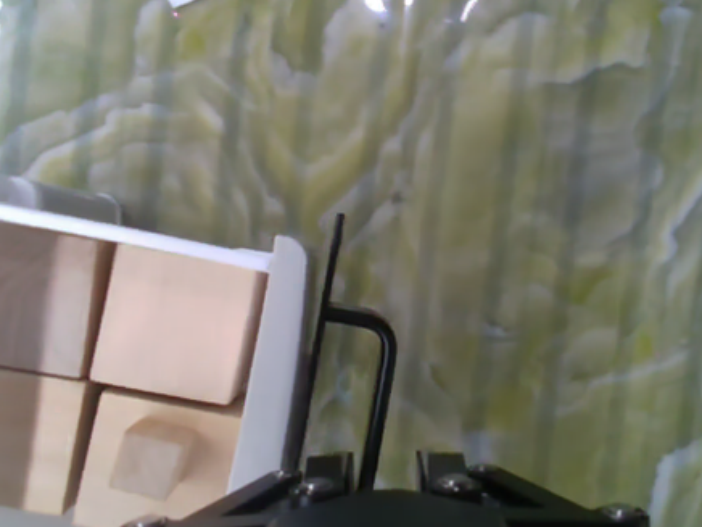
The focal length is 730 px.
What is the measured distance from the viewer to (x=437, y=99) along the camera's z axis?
1.330 ft

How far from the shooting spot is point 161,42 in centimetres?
41.0

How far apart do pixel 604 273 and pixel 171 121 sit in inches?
10.10

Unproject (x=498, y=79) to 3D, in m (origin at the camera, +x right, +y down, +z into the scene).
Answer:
(0.083, -0.103, 0.404)

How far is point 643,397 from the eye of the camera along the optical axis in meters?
0.404

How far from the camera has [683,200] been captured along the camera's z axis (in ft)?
1.316

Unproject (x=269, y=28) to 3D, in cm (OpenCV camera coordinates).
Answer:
(-4.5, -13.0, 40.8)

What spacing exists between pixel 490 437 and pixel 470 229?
4.65 inches

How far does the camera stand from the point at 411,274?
40.8cm

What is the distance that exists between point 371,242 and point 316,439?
0.376ft

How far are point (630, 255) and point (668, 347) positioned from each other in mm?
57

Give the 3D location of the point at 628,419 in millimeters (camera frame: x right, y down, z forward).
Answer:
(158, 89, 405)

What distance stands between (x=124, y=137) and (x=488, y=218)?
0.207 m

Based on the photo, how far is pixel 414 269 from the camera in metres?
0.408

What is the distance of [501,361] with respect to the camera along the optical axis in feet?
1.335

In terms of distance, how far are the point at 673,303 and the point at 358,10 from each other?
0.242 meters

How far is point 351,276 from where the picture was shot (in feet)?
1.343

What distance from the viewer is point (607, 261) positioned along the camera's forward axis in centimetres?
40.3
